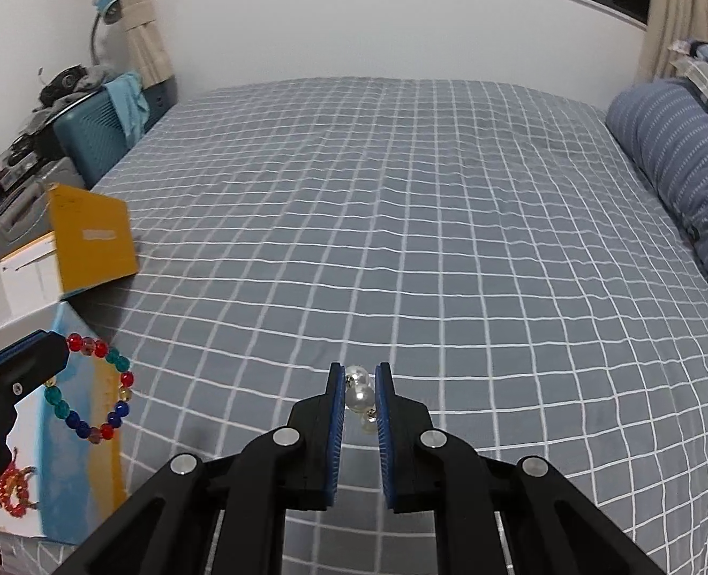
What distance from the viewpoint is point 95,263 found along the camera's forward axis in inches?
12.13

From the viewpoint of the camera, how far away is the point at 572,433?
0.236 metres

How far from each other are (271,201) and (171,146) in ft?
1.694

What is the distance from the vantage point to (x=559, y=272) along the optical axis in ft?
1.274

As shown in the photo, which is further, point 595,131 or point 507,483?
point 595,131

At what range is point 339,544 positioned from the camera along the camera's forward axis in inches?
7.85

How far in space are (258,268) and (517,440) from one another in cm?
35.8

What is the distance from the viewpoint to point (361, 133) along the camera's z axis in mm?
701

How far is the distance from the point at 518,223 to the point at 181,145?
0.857m

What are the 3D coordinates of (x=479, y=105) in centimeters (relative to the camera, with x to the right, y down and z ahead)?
(32.7, -48.2, 72.8)

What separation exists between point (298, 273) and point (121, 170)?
73.8cm

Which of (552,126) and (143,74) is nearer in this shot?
(552,126)

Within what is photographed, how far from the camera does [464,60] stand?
79.1 centimetres

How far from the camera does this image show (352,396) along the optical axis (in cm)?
12.0

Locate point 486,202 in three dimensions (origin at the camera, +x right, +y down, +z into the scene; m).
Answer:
(0.219, -0.142, 0.506)

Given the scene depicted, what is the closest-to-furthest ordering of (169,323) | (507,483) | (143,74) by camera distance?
(507,483)
(169,323)
(143,74)

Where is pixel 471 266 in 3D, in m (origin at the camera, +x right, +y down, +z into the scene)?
(0.150, -0.027, 0.404)

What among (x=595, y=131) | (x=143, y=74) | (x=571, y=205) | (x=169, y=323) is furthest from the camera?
(x=143, y=74)

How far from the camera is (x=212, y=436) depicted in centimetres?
26.4

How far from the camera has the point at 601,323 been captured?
0.319 m

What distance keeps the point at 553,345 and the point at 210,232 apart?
0.507m

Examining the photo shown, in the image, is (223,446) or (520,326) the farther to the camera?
(520,326)

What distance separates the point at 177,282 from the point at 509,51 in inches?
41.68
